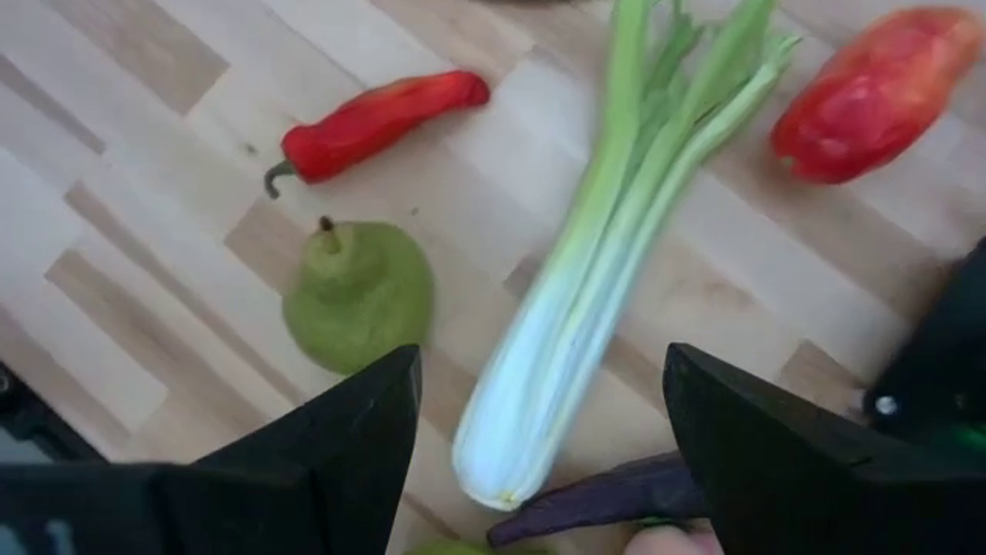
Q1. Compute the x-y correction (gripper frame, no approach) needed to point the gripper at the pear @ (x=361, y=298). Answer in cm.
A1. In the gripper's frame, pointing the fingers straight at the pear @ (x=361, y=298) calls for a shift of 7.2 centimetres to the left and 3.4 centimetres down.

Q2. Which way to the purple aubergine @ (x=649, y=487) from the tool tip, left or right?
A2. From what I can see, right.

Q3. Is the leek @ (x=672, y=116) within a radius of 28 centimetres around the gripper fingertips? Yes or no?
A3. Yes

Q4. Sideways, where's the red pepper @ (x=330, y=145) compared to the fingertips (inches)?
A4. Roughly 4.1 inches to the left for the red pepper @ (x=330, y=145).

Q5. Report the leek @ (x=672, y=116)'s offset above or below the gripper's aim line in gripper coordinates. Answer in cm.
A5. The gripper's vertical error to the leek @ (x=672, y=116), expressed in its own frame, is 4.2 centimetres up.

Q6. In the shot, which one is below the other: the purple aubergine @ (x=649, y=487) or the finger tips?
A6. The purple aubergine @ (x=649, y=487) appears below the finger tips in the shot.

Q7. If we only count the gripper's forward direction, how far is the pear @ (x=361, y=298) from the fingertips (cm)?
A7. Something like 11.5 centimetres.

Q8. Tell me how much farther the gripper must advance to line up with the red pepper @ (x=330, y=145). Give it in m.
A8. Roughly 0.193 metres.

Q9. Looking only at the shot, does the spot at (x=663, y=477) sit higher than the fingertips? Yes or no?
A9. No.

